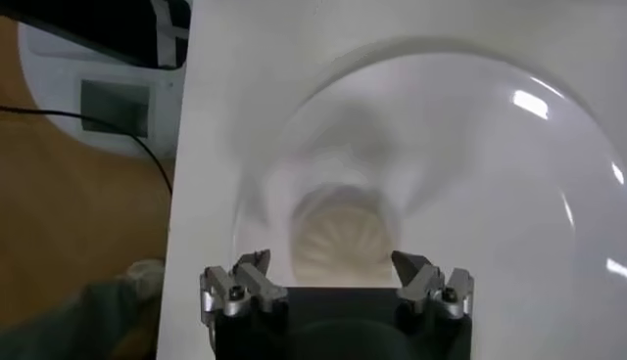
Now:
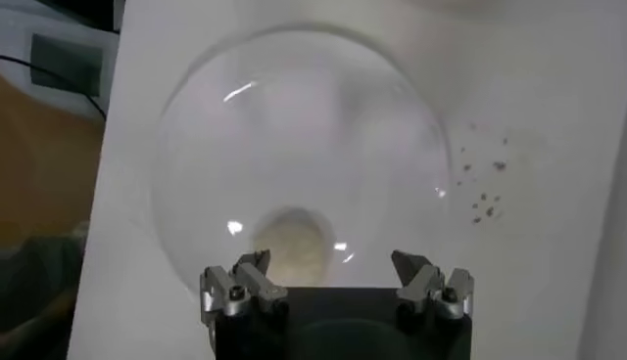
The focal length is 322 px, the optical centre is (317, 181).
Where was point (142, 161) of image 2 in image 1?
[220, 240]
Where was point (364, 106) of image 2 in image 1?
[510, 145]
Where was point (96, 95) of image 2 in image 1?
[144, 136]
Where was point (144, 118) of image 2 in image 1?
[220, 185]
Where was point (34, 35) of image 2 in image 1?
[83, 81]
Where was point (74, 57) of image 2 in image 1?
[121, 98]
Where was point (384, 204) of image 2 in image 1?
[543, 276]
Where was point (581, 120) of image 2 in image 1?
out of view
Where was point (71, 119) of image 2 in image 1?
[119, 160]
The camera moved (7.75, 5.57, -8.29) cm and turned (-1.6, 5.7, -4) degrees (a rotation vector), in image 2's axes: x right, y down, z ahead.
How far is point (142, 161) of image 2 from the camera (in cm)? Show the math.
Match in image 1: (220, 240)
Lens distortion: small
Corrected for the turn = (220, 240) rotated by (1.6, -5.7, 4) degrees = (181, 224)
Disparity in y = 224 - 161 = 63 px
Pixels from centre = 224 - 181 = 43 px
Depth = (focal length * move down - pixels from centre * move ahead) / disparity = (322 * 5.57 - 43 * (-8.29)) / 63 = (1793.54 - (-356.47)) / 63 = 2150.01 / 63 = 34.1 cm
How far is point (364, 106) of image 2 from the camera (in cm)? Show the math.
Match in image 1: (510, 145)
Lens distortion: small
Corrected for the turn = (510, 145) rotated by (1.6, -5.7, 4) degrees = (471, 150)
Disparity in x = 471 - 364 = 107 px
Pixels from centre = 471 - 317 = 154 px
Depth = (focal length * move right - pixels from centre * move ahead) / disparity = (322 * 7.75 - 154 * (-8.29)) / 107 = (2495.5 - (-1276.66)) / 107 = 3772.16 / 107 = 35.3 cm
